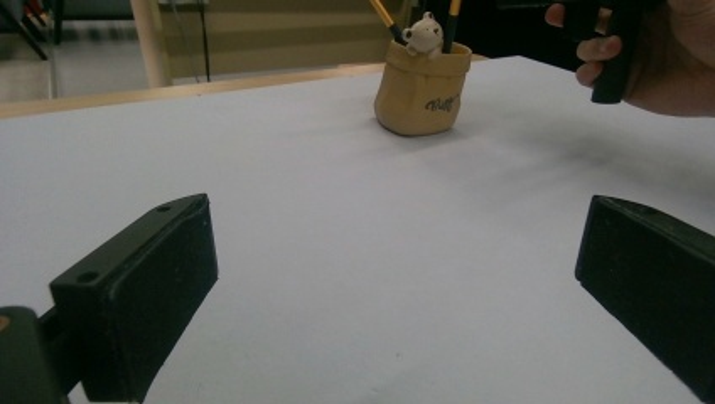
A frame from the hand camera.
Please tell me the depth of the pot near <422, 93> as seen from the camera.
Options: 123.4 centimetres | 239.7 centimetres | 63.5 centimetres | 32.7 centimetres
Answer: 32.7 centimetres
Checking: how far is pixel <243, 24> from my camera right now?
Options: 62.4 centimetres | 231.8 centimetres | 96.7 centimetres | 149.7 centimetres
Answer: 149.7 centimetres
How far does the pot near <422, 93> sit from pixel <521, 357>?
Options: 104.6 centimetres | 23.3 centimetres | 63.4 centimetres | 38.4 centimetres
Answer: 23.3 centimetres
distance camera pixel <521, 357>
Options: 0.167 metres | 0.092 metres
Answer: 0.167 metres
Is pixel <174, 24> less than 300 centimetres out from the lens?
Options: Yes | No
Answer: Yes
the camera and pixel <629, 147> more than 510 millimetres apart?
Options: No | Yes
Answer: No
